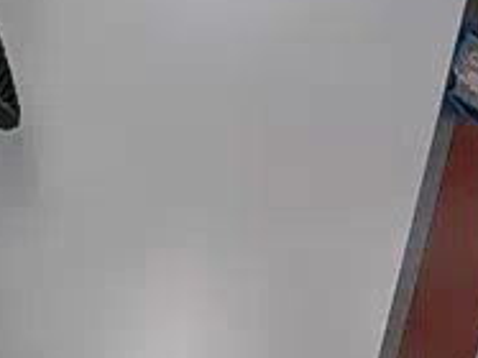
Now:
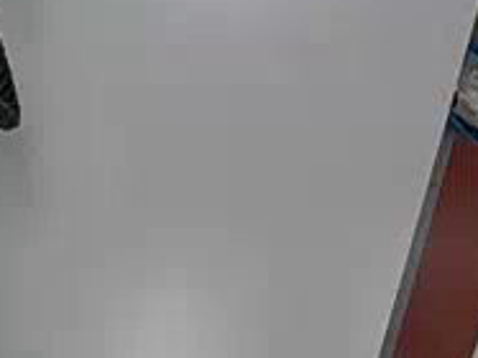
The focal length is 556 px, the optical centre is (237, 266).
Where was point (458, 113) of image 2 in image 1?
[458, 95]
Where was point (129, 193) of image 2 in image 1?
[116, 148]
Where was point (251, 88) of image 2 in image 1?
[240, 39]
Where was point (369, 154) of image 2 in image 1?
[365, 113]
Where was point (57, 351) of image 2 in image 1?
[48, 315]
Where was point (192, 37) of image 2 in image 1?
out of view
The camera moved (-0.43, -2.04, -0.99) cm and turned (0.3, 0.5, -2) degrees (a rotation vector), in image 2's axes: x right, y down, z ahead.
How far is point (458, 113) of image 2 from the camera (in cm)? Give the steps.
Match in image 1: (458, 95)
Lens distortion: small
Corrected for the turn = (458, 95) rotated by (-0.3, -0.5, 2) degrees = (458, 106)
Parallax in y = 106 - 113 = -7 px, too small to triangulate
Depth by eye: about 183.7 cm
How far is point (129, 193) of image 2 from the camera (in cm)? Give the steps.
Match in image 1: (116, 148)
Lens distortion: small
Corrected for the turn = (116, 148) rotated by (-0.3, -0.5, 2) degrees = (115, 147)
Parallax in y = 147 - 193 = -46 px
Pixels from centre = 147 - 266 = -119 px
Depth = (focal length * move down - pixels from centre * move ahead) / parallax = (556 * (-2.04) - (-119) * (-0.99)) / (-46) = (-1134.24 - 117.81) / (-46) = -1252.05 / (-46) = 27.2 cm
